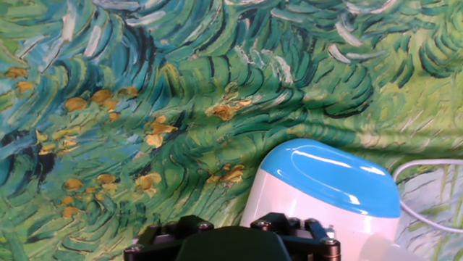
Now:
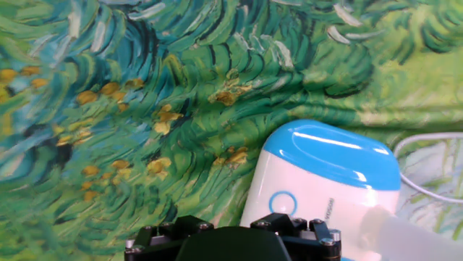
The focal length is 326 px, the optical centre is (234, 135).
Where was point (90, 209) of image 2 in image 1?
[68, 227]
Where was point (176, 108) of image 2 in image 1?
[170, 120]
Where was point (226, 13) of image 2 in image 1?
[227, 25]
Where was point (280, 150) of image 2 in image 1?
[277, 170]
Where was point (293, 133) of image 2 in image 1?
[292, 153]
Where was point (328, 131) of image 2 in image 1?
[328, 151]
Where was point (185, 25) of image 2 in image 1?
[185, 34]
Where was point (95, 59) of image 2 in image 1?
[87, 64]
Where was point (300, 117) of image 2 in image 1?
[299, 135]
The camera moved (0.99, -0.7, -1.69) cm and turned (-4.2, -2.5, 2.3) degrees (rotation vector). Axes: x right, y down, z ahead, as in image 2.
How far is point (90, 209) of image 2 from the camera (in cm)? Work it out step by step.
In image 1: (68, 227)
Lens distortion: small
Corrected for the turn = (68, 227) rotated by (4.2, 2.5, -2.3) degrees = (92, 206)
Disparity in y = 206 - 209 = -3 px, too small to triangulate
Estimated depth ~ 29.7 cm
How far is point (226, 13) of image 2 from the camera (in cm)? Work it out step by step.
In image 1: (227, 25)
Lens distortion: small
Corrected for the turn = (227, 25) rotated by (4.2, 2.5, -2.3) degrees = (236, -2)
Disparity in y = -2 - 13 = -15 px
Pixels from centre = -2 - 135 = -137 px
Depth = (focal length * move down - pixels from centre * move ahead) / disparity = (326 * (-0.7) - (-137) * (-1.69)) / (-15) = (-228.2 - 231.53) / (-15) = -459.73 / (-15) = 30.6 cm
